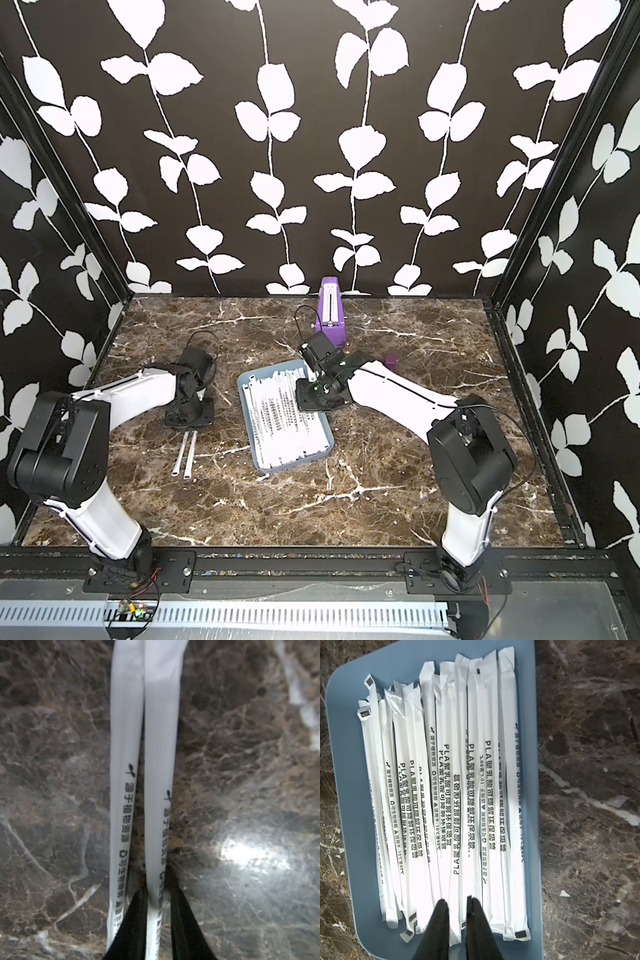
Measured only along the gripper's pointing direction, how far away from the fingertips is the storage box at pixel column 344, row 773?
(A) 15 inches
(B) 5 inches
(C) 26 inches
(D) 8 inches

(B) 5 inches

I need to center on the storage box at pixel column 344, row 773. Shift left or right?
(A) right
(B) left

(B) left

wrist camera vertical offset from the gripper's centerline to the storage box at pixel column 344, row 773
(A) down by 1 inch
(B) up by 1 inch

(B) up by 1 inch

